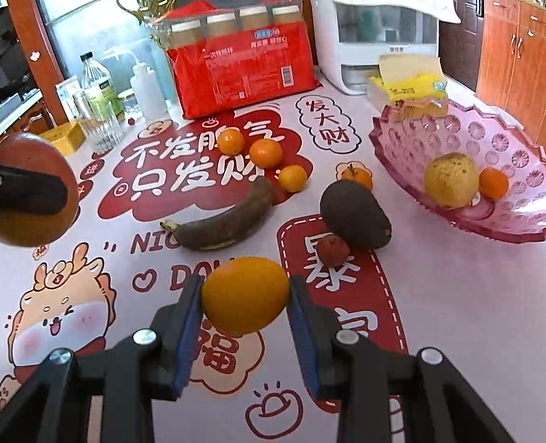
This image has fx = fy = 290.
Query: Estimate how far from the lens the point at (x=98, y=372) is. Report lengths in cm.
Result: Close to 6.2 cm.
Query: Estimate how far from the lens the small red fruit located at (x=332, y=251) is. Report lengths in cm.
Result: Close to 26.8 cm.
Query: Estimate how far from the lens the red package located at (x=244, y=76) is. Report lengths in cm.
Result: Close to 50.2 cm.
Query: Estimate how far from the lens the dark banana located at (x=227, y=220) is. Report lengths in cm.
Result: Close to 30.2 cm.
Query: Estimate how far from the lens the point at (x=398, y=162) is. Report lengths in cm.
Result: Close to 32.7 cm.
Query: Estimate how far from the lens the desk located at (x=480, y=307) is. Report lengths in cm.
Result: Close to 22.2 cm.
Query: How far away does the avocado located at (x=355, y=215) sit from the point where this was shot (cm)?
Result: It's 26.5 cm away.
